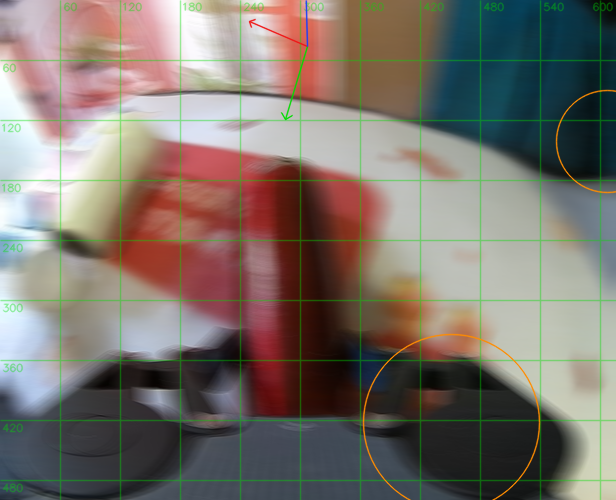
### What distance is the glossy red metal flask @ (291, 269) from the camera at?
0.121 meters

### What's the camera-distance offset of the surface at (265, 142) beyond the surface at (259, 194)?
0.154 meters

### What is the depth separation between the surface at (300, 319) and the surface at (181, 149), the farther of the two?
0.197 meters

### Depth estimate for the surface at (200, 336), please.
0.183 meters

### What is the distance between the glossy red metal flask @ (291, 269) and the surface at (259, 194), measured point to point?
0.050 meters

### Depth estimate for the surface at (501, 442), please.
0.041 meters

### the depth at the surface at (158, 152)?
0.250 meters

